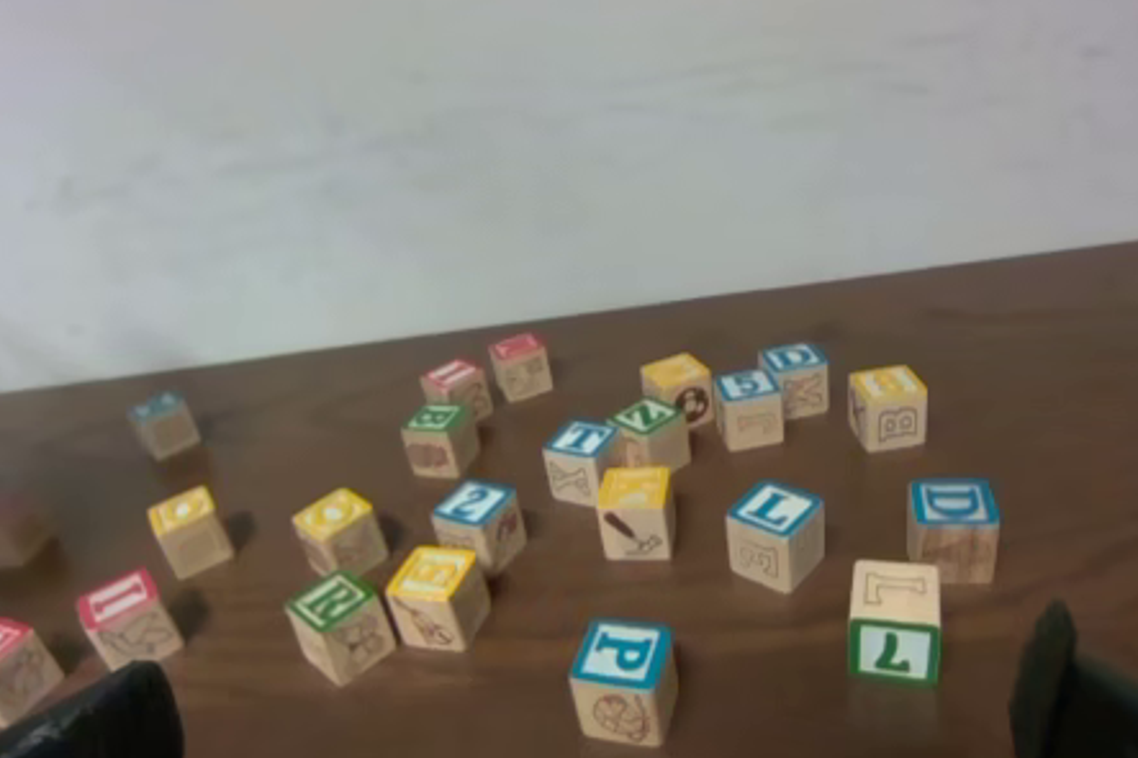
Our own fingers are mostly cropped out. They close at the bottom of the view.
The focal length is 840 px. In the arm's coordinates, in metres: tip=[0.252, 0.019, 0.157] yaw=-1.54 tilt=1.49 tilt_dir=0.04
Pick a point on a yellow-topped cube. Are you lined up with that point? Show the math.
Yellow-topped cube: at (440, 592)
Going straight down, the gripper lands: below the picture
Gap right in the picture ≈ -0.085 m
Gap up in the picture ≈ 0.194 m
Picture right, in the arm's axes = (cos(yaw), sin(yaw)) = (cos(-1.54), sin(-1.54)) = (0.031, -1.000)
Picture up, in the arm's axes = (-sin(yaw), cos(yaw)) = (1.000, 0.031)
Move = gap right · picture right + gap up · picture up = -0.085 · (0.031, -1.000) + 0.194 · (1.000, 0.031) = (0.191, 0.091) m
New position = tip + move = (0.252, 0.019) + (0.191, 0.091) = (0.443, 0.110) m
Length of the move = √(0.191² + 0.091²) = 0.212 m
Lined up (within 0.02 m)? 0.212 ≥ 0.02, so no
